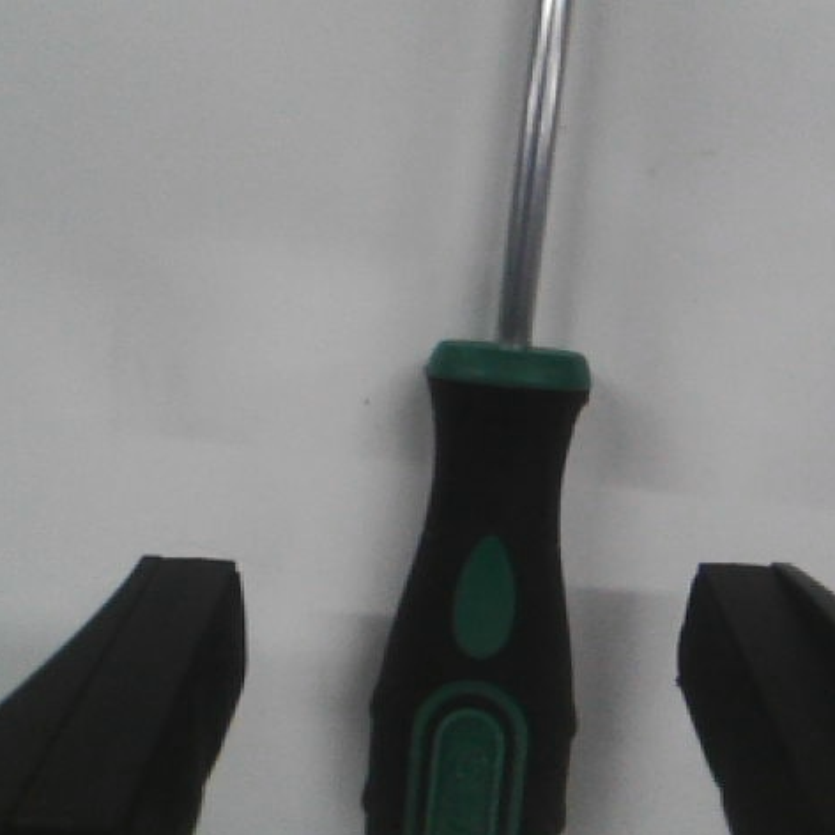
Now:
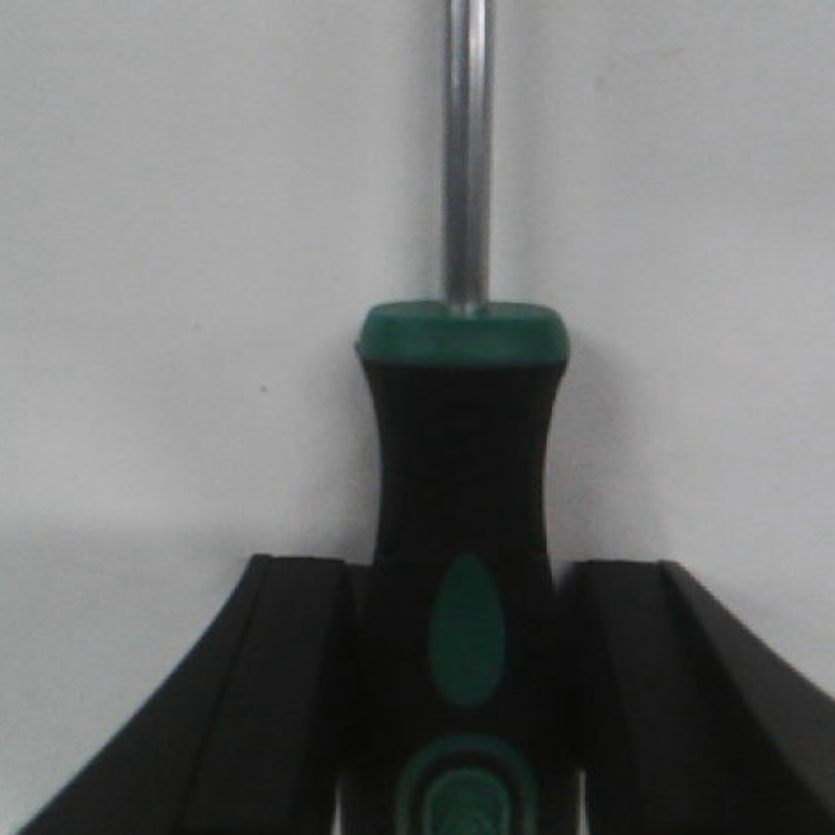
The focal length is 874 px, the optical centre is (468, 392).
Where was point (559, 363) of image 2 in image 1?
[582, 392]
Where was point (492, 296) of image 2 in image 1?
[535, 342]
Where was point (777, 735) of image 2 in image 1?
on the gripper
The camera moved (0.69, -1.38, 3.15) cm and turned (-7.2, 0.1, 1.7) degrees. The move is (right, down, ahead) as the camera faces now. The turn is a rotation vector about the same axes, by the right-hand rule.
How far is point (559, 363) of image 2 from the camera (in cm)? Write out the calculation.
Same point in image 1: (582, 392)
Lens distortion: small
With the camera's turn undone = (582, 392) rotated by (7.2, -0.1, -1.7) degrees = (580, 278)
Parallax in y = 278 - 363 = -85 px
Pixels from centre = 278 - 392 = -114 px
Depth = (focal length * move down - pixels from centre * move ahead) / parallax = (874 * (-1.38) - (-114) * 3.15) / (-85) = (-1206.12 - (-359.1)) / (-85) = -847.02 / (-85) = 10.0 cm
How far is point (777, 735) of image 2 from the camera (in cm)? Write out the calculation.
Same point in image 1: it moves with the camera, so can't triangulate
Estimated depth: about 7.0 cm
